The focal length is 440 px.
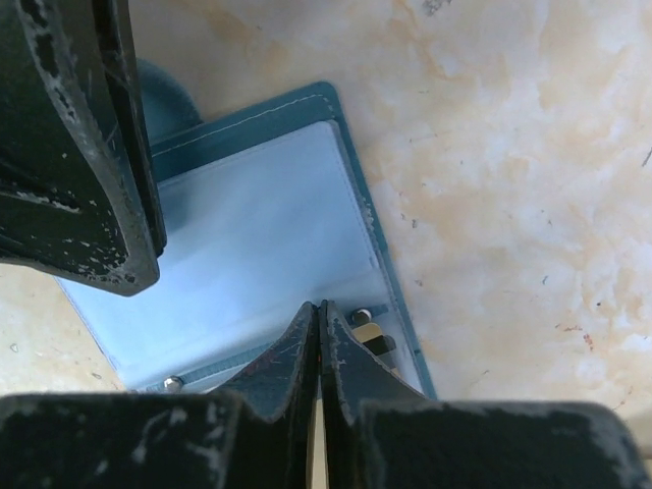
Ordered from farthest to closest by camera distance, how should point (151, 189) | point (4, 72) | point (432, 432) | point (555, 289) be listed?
point (555, 289)
point (151, 189)
point (4, 72)
point (432, 432)

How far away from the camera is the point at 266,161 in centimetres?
13.9

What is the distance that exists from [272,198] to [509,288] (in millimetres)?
92

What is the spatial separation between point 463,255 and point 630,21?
9.0 centimetres

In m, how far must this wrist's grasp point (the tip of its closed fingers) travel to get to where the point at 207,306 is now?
0.04

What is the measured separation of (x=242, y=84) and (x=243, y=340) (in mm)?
85

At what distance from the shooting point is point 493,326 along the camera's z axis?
0.541ft

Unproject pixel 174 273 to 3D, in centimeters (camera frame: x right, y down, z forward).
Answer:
(-5.0, 1.0, 14.7)

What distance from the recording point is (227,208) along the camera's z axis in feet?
0.47

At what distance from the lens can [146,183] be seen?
111 millimetres

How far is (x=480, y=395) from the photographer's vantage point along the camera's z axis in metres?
0.17

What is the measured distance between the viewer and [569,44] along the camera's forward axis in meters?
0.14

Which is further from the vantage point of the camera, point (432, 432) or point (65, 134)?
point (65, 134)

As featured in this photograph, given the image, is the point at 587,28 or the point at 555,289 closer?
the point at 587,28

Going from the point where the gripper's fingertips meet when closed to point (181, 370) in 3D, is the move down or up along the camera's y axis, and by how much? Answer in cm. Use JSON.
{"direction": "down", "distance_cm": 2.3}

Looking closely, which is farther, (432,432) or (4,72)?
(4,72)

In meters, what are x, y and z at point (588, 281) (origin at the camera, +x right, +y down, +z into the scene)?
(0.098, 0.014, 0.163)

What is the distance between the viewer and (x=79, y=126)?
6.7 cm

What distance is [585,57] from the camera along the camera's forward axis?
0.14 m

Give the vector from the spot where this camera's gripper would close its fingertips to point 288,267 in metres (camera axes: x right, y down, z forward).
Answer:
(-0.010, -0.014, 0.001)

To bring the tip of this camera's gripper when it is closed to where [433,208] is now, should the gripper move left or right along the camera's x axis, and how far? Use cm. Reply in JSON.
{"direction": "right", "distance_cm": 3.9}

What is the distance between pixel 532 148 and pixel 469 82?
3.1 cm

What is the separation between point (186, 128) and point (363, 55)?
5.8 cm

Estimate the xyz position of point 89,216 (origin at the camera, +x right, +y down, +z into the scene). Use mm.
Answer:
(-47, -6, 88)

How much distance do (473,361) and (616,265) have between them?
64 mm

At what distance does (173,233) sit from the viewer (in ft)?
0.47

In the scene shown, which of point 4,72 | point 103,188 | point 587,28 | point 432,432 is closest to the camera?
point 432,432
